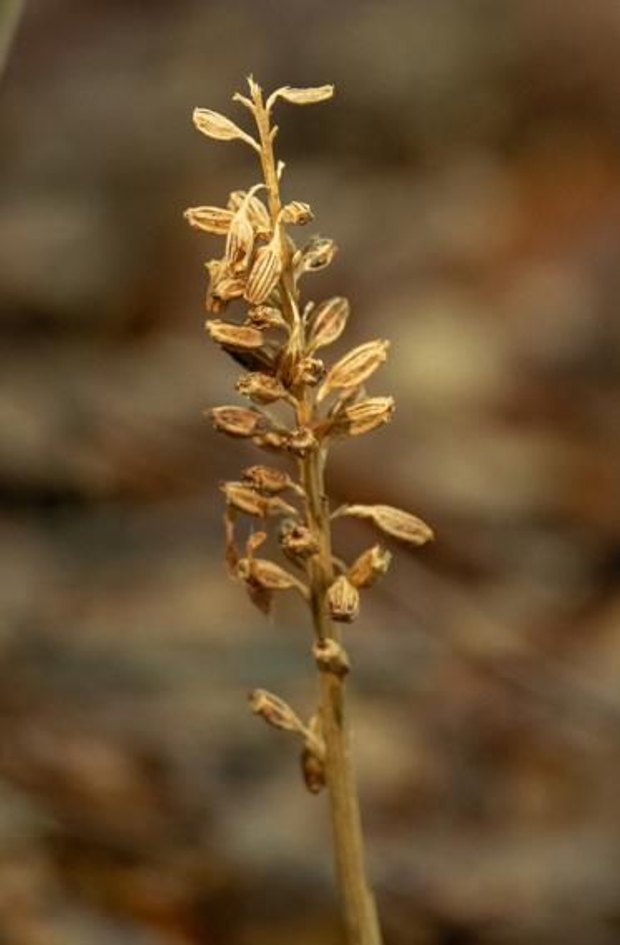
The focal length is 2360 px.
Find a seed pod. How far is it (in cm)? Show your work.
Pixel: (393, 522)
Opposite edges: (344, 505), (433, 537)
Span in the image = sqrt((433 - 344)^2 + (537 - 505)^2) = 95 px
True span ≈ 1.4 cm
Distance from the camera = focal length * true span / span in the image = 2360 * 1.4 / 95 = 34.8 cm
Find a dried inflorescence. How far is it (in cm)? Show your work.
Pixel: (295, 387)
Opposite edges: (250, 78), (314, 786)
Span in the image = sqrt((314 - 250)^2 + (786 - 78)^2) = 711 px
True span ≈ 10.4 cm
Distance from the camera = focal length * true span / span in the image = 2360 * 10.4 / 711 = 34.5 cm
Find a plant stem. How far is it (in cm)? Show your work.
Pixel: (319, 616)
Opposite edges: (253, 85), (359, 942)
Span in the image = sqrt((359 - 253)^2 + (942 - 85)^2) = 864 px
True span ≈ 12.9 cm
Distance from the camera = focal length * true span / span in the image = 2360 * 12.9 / 864 = 35.2 cm
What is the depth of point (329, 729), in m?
0.354
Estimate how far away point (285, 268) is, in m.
0.336
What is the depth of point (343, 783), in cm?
35.3
